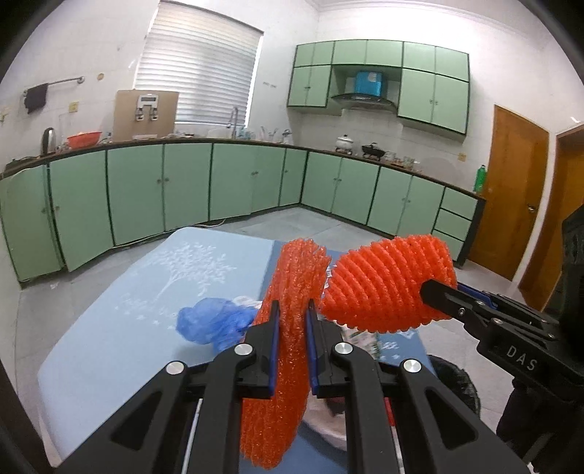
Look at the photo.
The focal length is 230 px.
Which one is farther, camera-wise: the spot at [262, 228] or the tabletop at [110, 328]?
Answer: The farther one is the spot at [262, 228].
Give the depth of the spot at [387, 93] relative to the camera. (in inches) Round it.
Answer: About 84 in from the camera.
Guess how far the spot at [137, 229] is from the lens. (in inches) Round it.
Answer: Somewhere near 53 in.
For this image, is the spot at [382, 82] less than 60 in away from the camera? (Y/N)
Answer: N
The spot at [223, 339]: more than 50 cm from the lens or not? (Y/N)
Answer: N
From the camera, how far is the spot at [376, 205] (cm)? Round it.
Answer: Somewhere near 226 cm.
